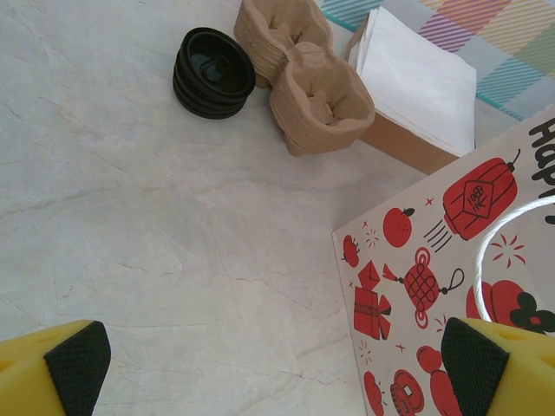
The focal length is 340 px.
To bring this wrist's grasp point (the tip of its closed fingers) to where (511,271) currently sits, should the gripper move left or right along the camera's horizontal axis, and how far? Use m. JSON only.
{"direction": "right", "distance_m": 0.147}

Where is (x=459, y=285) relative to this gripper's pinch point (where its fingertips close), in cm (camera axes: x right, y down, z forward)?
(13.4, 2.0, 15.1)

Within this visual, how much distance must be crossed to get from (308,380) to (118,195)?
26.5 centimetres

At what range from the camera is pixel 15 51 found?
1.159 ft

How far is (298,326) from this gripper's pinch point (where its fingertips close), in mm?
279

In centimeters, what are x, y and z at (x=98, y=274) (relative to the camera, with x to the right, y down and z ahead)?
(-15.7, 5.9, 30.5)

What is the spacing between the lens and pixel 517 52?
609 mm

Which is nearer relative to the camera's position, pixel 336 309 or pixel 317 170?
pixel 336 309

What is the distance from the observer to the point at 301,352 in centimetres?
34.7

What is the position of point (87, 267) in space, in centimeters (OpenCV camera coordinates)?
(-16.7, 5.2, 30.4)

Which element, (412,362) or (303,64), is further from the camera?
(303,64)

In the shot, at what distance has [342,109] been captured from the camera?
41.8cm

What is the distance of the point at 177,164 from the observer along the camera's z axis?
1.229 ft

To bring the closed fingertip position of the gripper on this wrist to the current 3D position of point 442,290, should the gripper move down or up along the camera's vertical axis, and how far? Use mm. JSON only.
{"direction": "down", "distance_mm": 27}

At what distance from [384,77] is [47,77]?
16.26 inches

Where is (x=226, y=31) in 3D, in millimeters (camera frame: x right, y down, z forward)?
(-65, -251, 479)

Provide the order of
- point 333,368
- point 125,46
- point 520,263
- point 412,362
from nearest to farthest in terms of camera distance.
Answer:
point 520,263
point 412,362
point 333,368
point 125,46

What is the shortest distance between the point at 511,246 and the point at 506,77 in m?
0.610

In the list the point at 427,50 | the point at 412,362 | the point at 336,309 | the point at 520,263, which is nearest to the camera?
the point at 520,263

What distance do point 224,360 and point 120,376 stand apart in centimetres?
8.9

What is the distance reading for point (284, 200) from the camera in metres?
0.409

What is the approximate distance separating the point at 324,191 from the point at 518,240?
0.817 feet

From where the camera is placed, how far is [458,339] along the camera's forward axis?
86 millimetres

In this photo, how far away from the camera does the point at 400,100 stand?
0.467 meters

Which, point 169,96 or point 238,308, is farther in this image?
point 169,96

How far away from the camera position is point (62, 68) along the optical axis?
0.366 m

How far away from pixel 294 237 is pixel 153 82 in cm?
24.7
